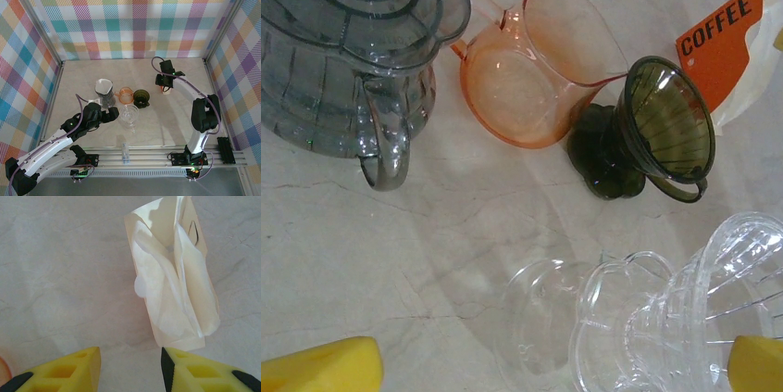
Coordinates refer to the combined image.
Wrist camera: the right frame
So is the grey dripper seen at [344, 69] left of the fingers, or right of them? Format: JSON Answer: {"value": "left"}
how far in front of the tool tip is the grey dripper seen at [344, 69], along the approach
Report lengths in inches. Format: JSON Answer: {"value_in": 4.3}
